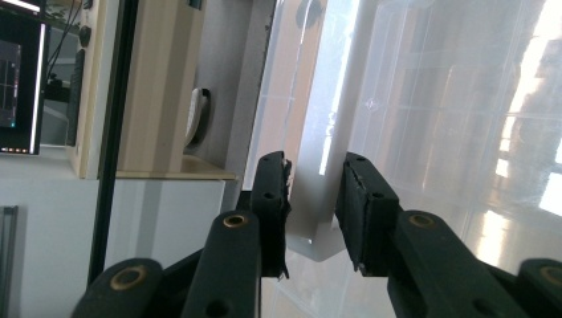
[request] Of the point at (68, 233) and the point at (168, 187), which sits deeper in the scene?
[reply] the point at (168, 187)
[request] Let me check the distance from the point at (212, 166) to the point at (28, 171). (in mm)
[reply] 851 millimetres
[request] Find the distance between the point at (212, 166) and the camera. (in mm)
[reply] 1739 millimetres
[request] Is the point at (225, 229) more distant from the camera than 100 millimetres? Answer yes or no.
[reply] no
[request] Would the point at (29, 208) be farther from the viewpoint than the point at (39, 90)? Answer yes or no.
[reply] no
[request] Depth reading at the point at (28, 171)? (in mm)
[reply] 1112 millimetres
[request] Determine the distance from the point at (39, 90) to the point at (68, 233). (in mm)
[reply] 688 millimetres
